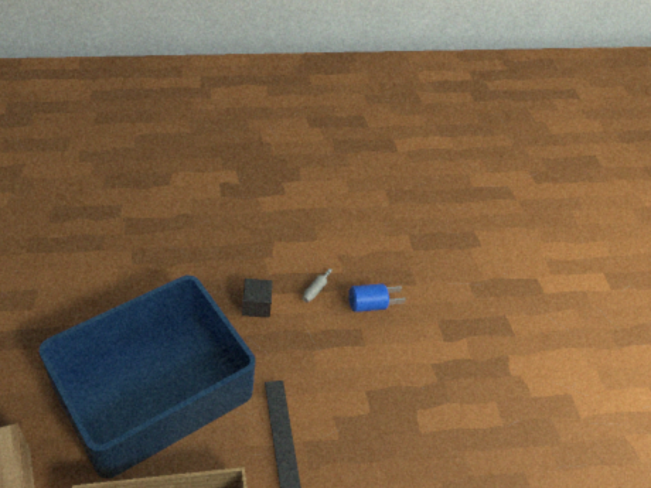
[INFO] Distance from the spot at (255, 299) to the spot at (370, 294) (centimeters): 9.9
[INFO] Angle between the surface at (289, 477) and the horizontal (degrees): 0
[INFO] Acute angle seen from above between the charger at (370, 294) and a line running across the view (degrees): 12
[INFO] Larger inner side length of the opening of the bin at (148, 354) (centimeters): 12.5
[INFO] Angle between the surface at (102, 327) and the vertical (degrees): 1
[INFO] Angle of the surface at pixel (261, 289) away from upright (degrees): 90
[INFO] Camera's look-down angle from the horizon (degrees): 49
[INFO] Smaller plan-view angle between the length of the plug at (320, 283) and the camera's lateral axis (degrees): 58
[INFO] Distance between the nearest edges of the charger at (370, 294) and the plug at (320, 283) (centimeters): 2.3
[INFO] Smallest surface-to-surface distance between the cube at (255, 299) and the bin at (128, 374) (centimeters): 3.0
